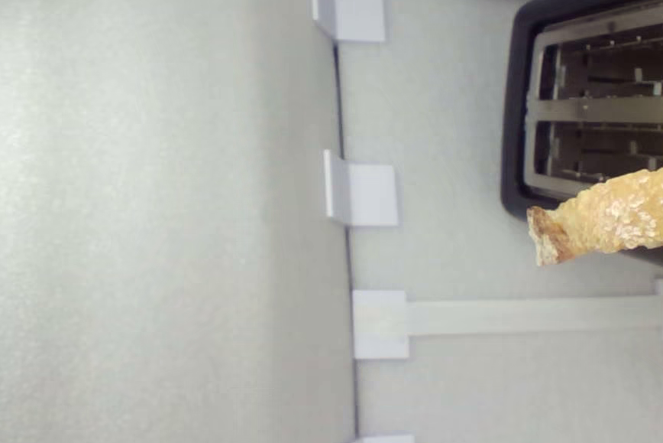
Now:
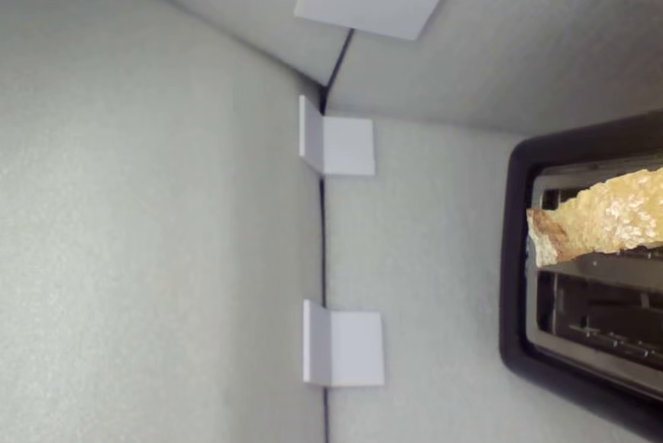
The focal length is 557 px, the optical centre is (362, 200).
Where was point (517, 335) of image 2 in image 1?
[516, 181]
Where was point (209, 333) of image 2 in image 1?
[248, 174]
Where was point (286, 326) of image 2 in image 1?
[311, 174]
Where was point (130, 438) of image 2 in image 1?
[195, 249]
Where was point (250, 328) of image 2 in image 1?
[281, 173]
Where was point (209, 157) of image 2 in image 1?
[234, 20]
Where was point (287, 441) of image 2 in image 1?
[318, 266]
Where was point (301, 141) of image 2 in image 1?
[314, 4]
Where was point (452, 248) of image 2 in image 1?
[458, 109]
